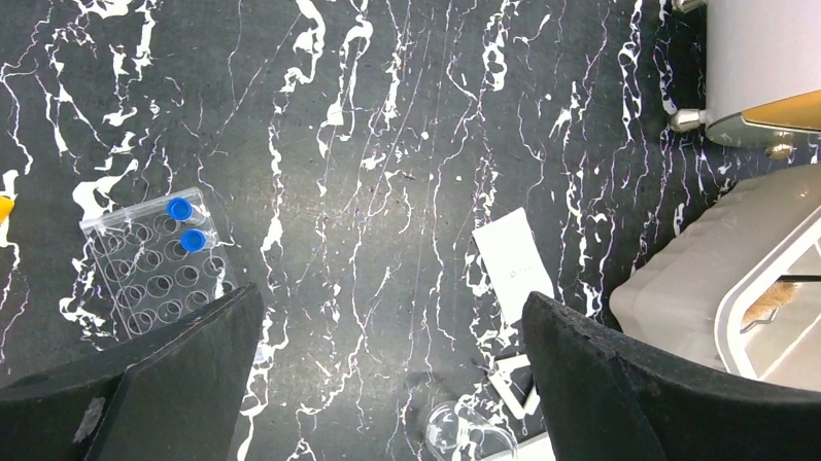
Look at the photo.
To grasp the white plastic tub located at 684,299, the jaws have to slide right.
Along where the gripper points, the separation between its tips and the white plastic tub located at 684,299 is 114 millimeters.
